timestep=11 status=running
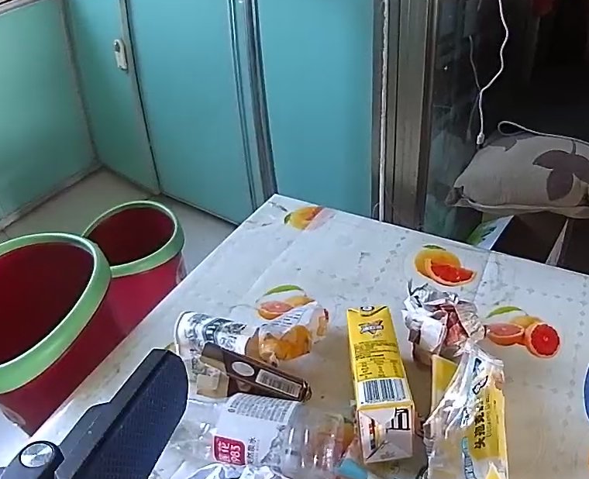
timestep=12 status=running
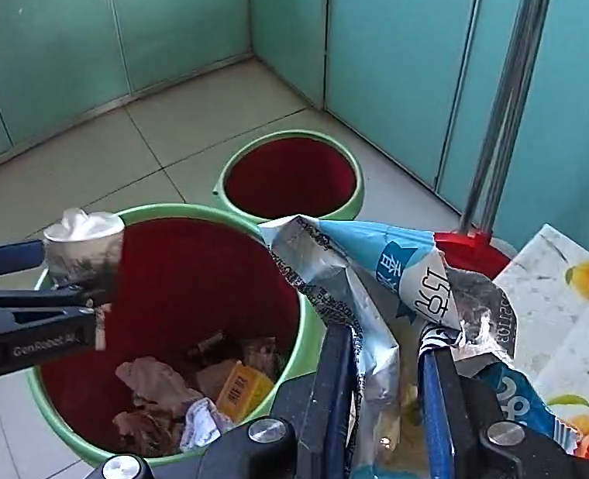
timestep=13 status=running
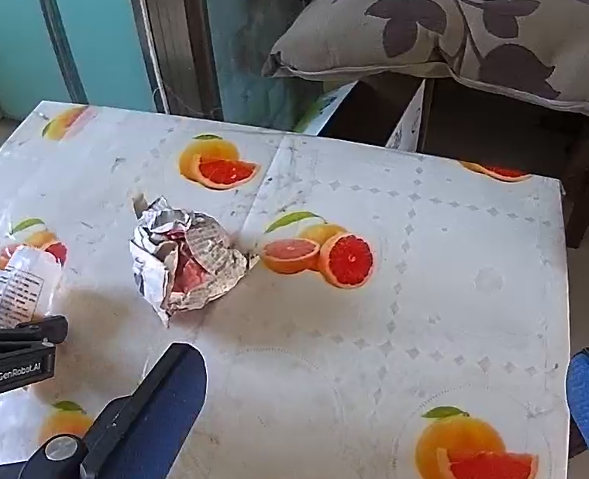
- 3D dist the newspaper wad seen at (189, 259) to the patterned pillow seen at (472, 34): 43.5 cm
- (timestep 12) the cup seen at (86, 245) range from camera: 25.4 cm
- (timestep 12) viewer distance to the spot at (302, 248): 12.2 cm
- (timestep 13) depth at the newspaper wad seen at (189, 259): 27.3 cm
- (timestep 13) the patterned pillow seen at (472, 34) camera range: 50.2 cm
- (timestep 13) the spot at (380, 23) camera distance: 53.3 cm
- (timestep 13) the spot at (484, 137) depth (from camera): 97.5 cm
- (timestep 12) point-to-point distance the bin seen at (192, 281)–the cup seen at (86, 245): 23.4 cm
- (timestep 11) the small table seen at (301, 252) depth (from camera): 56.8 cm
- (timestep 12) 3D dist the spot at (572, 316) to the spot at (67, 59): 134.1 cm
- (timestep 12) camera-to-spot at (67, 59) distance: 118.1 cm
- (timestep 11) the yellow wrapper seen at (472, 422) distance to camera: 31.6 cm
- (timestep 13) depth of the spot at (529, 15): 47.4 cm
